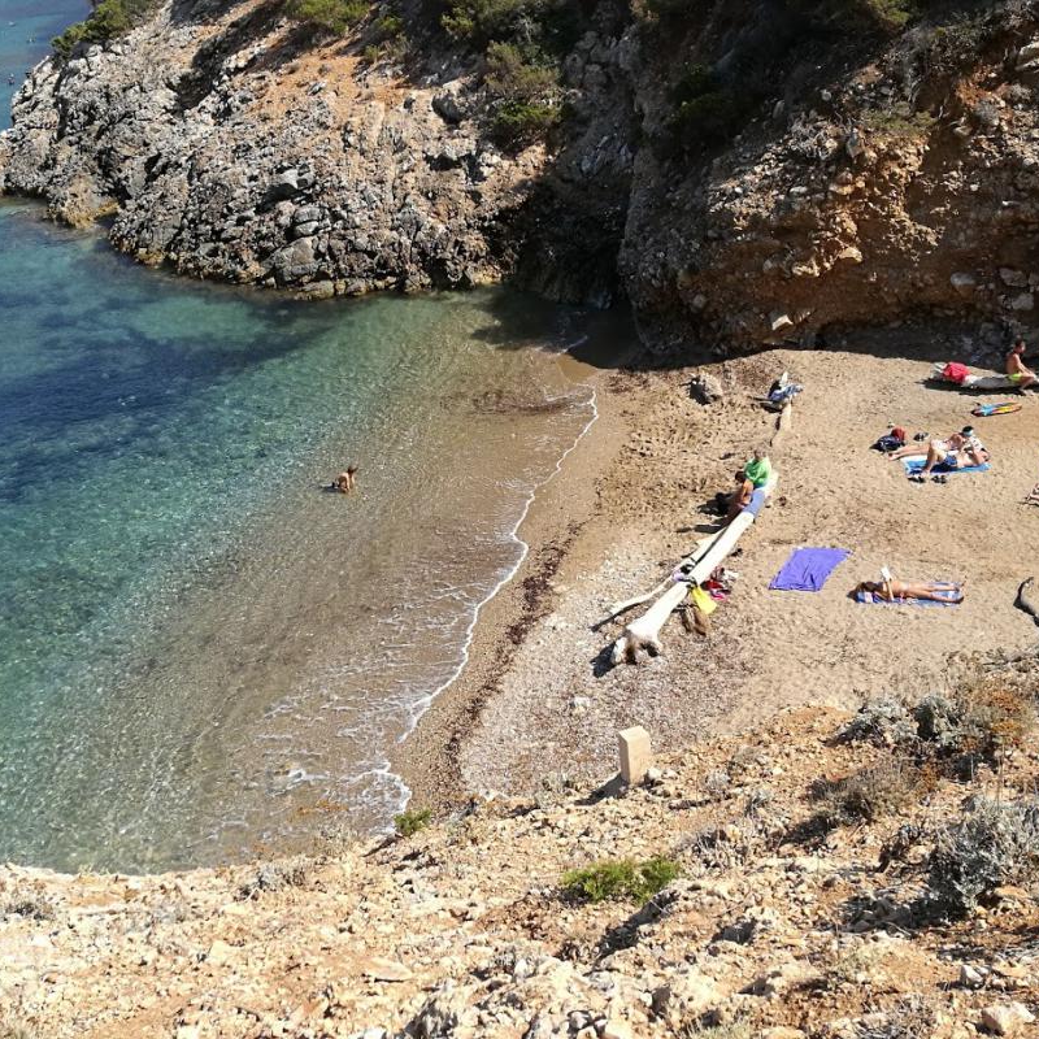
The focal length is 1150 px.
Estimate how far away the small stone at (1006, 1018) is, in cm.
673.4
